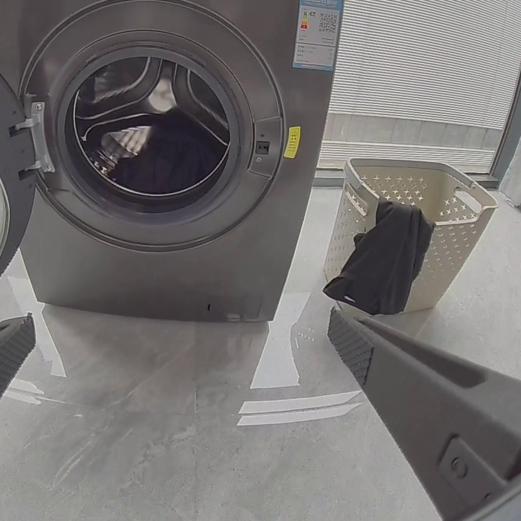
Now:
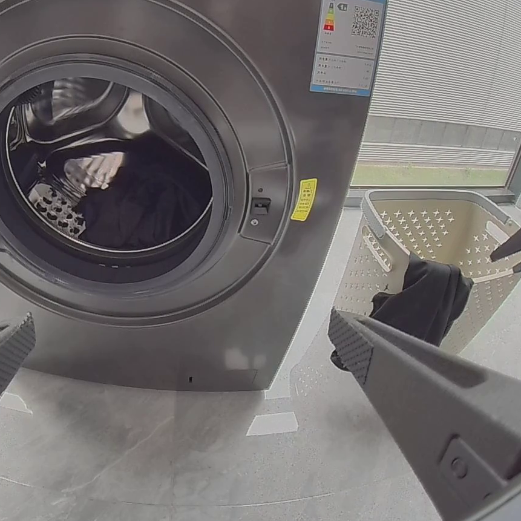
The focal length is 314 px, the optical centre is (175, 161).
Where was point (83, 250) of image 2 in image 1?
[127, 193]
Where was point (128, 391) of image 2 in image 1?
[155, 324]
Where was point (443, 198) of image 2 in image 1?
[415, 167]
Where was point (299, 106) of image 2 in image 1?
[287, 79]
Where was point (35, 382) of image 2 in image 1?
[75, 319]
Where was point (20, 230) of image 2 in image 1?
[80, 177]
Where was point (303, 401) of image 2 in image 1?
[301, 332]
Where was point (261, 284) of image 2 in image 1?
[264, 210]
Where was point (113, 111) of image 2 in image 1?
[146, 92]
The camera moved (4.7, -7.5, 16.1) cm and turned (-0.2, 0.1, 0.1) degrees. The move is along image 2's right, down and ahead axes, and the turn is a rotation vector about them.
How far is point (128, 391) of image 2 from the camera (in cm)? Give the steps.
Same point in image 1: (155, 324)
Lens distortion: too large to triangulate
Depth by eye ~ 54.5 cm
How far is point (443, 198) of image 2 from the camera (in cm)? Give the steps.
Same point in image 1: (415, 167)
Lens distortion: too large to triangulate
Depth by eye ~ 60.4 cm
